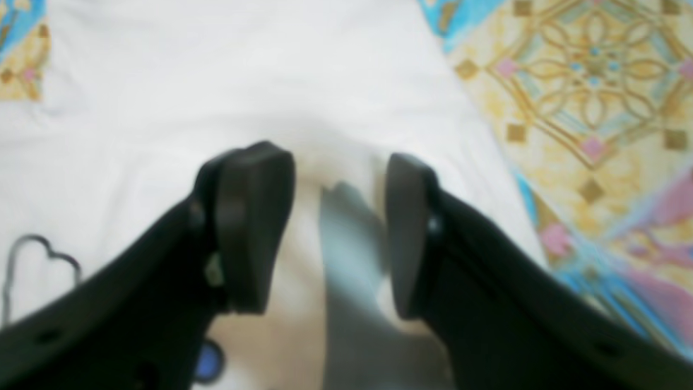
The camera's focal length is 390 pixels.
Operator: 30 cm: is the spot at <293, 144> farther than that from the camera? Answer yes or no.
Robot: No.
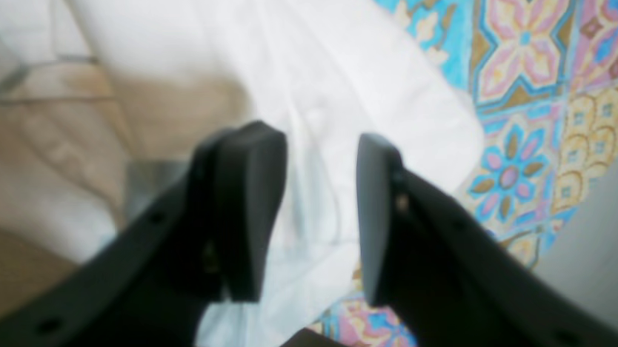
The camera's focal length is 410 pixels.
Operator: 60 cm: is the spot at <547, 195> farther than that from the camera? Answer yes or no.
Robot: No.
